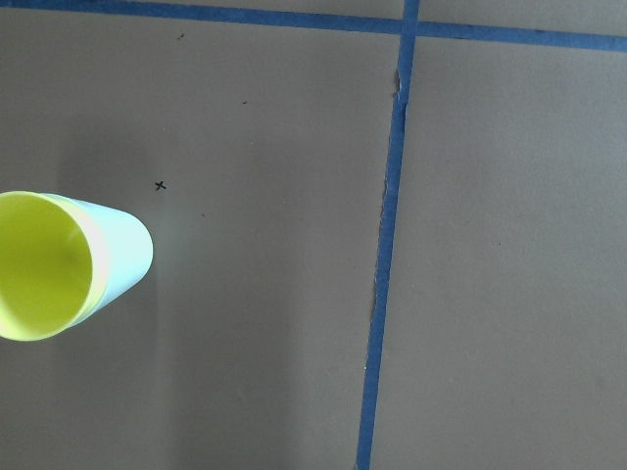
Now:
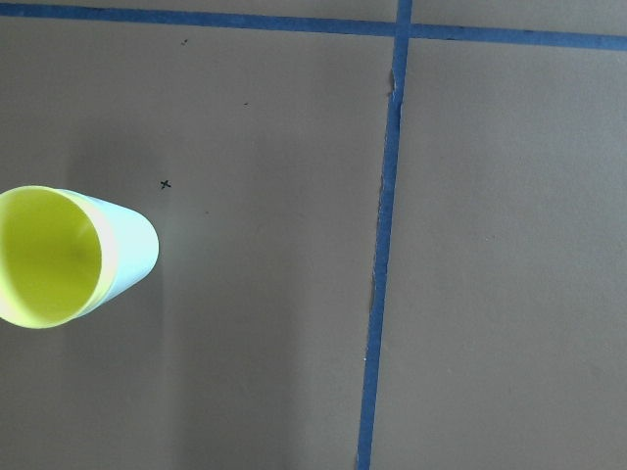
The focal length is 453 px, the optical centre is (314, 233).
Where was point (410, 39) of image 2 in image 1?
[417, 37]
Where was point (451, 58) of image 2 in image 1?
[459, 58]
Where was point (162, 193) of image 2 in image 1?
[156, 195]
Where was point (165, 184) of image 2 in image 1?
[159, 185]
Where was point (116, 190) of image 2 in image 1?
[108, 191]
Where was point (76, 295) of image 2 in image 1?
[67, 301]
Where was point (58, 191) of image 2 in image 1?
[45, 196]
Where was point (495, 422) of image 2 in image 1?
[497, 433]
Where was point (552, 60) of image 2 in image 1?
[563, 61]
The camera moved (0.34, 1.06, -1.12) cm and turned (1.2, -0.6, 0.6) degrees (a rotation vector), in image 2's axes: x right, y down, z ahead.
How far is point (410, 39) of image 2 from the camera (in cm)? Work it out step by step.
In image 1: (417, 37)
Lens distortion: small
With the camera's turn undone = (417, 37) rotated by (-1.2, 0.6, -0.6) degrees = (419, 47)
Shift in x = 419 - 410 = 9 px, too small to triangulate
Estimated depth ≈ 32.4 cm
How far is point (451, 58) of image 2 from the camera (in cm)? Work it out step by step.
In image 1: (459, 58)
Lens distortion: small
With the camera's turn undone = (459, 58) rotated by (-1.2, 0.6, -0.6) degrees = (461, 67)
Shift in x = 461 - 451 = 10 px
Pixels from centre = 461 - 314 = 147 px
Depth = (focal length × move right - pixels from centre × move ahead) / shift = (453 × 0.34 - 147 × (-1.12)) / 10 = (154.02 - (-164.64)) / 10 = 318.66 / 10 = 31.9 cm
